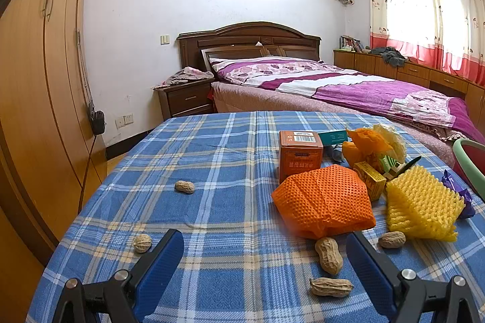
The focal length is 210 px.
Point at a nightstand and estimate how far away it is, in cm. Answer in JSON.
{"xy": [185, 99], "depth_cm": 153.5}
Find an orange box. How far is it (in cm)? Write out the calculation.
Location: (301, 147)
Endpoints: (279, 156), (322, 156)
Span in pixels = 322 − 279 = 43 px
Physical span ≈ 4.4 cm
Depth = focal length × physical span ÷ span in pixels = 210 × 4.4 ÷ 43 = 21.5 cm
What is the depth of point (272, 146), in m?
0.315
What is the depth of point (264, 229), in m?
0.178
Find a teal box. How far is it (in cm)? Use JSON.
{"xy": [330, 137], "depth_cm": 27.0}
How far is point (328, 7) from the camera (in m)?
2.480
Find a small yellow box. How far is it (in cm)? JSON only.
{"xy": [375, 182], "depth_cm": 18.9}
